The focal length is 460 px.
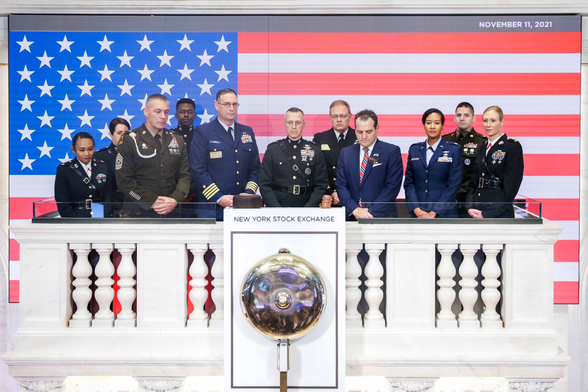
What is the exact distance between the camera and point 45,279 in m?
2.06

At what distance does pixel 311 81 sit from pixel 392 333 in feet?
9.17

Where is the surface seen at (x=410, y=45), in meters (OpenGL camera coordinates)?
(1.08, 1.39, -4.22)

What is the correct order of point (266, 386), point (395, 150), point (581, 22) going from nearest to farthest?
point (266, 386)
point (395, 150)
point (581, 22)

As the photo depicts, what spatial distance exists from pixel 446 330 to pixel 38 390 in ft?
6.19

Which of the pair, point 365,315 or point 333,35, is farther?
point 333,35

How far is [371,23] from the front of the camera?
13.8 ft

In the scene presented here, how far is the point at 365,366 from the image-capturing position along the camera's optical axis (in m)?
2.04

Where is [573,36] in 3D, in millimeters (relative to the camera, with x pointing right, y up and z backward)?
(2555, 1456, -4168)

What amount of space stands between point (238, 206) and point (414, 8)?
3.15 meters

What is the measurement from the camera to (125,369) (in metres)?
2.05

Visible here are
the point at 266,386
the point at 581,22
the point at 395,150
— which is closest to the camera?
the point at 266,386

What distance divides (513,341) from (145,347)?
65.2 inches

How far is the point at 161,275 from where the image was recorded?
6.77 ft

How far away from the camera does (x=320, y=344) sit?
1800 millimetres

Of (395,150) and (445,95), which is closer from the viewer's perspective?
(395,150)

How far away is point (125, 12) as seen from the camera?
417cm

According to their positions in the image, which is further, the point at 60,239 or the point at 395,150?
the point at 395,150

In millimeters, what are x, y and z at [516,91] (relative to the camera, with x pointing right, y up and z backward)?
(2067, 970, -4250)

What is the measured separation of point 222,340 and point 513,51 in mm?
3750

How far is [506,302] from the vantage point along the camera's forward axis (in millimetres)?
2041

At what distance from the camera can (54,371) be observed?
6.78 ft

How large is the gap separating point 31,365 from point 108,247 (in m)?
0.64
